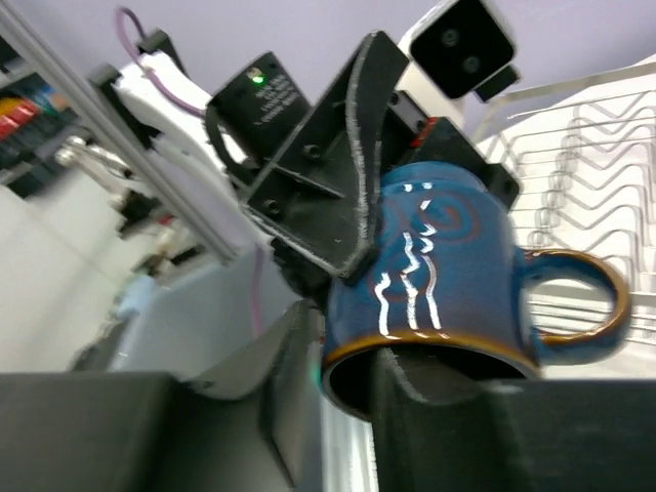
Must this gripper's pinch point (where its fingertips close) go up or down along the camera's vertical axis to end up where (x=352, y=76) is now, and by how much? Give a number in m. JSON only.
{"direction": "up", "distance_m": 0.091}

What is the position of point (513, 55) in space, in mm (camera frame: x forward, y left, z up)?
(201, -89, 99)

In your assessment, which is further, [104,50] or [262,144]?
[104,50]

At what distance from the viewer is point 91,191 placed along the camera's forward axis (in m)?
2.658

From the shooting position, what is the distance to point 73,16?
0.566 m

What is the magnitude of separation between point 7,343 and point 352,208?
2616 millimetres

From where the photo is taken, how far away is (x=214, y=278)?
2.669 feet

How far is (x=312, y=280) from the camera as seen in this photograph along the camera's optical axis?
0.471 metres

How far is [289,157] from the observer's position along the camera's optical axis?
0.172m

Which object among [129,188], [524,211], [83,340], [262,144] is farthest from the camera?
[83,340]

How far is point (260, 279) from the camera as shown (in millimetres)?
720

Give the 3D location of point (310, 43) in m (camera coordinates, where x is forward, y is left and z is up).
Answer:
(0.607, 0.040, 0.317)

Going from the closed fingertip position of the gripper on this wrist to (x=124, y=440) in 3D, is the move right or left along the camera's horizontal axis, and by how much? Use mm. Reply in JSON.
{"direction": "left", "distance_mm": 17}

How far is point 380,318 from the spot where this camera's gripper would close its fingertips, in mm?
49

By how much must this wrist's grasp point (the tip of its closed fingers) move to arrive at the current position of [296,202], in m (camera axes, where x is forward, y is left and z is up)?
(0.016, 0.015, 0.038)

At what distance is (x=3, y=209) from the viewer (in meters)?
2.204

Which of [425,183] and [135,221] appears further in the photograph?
[135,221]

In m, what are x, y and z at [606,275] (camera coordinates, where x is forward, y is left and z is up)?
(0.108, -0.073, -0.006)

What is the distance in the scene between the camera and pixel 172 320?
0.781 m

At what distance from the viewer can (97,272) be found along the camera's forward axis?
2.577m

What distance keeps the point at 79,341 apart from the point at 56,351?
138mm

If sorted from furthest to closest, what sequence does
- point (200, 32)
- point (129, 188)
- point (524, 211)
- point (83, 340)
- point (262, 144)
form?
point (83, 340) → point (129, 188) → point (200, 32) → point (524, 211) → point (262, 144)

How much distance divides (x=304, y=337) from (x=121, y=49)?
64.8 centimetres

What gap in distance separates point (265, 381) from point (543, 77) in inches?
29.47

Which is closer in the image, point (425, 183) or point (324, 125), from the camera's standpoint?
point (425, 183)

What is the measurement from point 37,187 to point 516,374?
2.953 metres

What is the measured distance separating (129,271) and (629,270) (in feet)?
9.662
